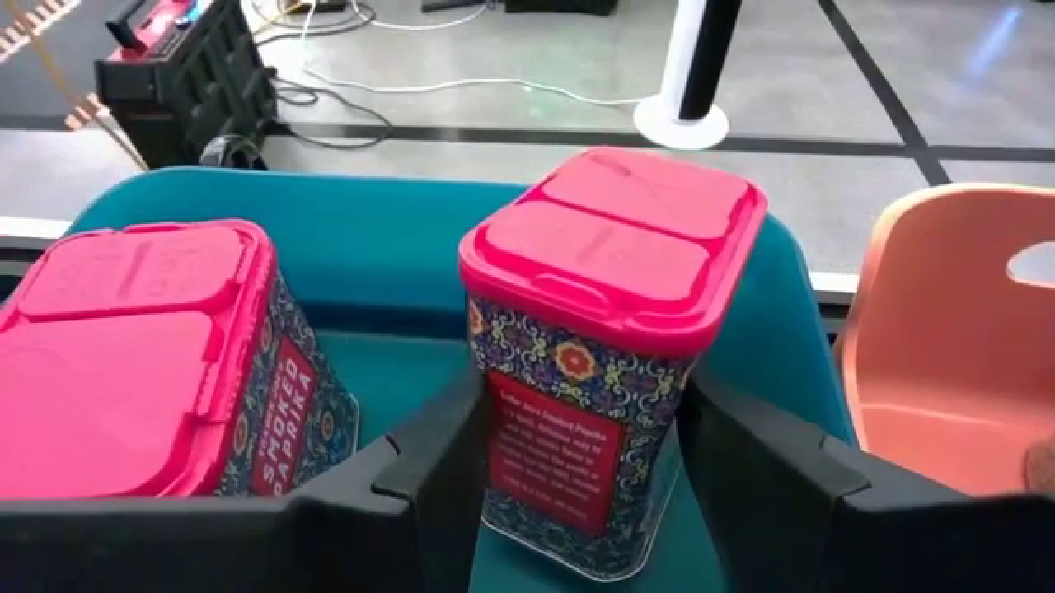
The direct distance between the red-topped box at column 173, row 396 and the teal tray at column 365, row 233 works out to 8 centimeters.
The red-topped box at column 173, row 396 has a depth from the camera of 9 centimeters.
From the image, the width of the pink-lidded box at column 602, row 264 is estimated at 4 centimeters.
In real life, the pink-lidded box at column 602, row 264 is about 10 centimeters long.
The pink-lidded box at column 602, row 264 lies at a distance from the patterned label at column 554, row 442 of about 4 centimeters.
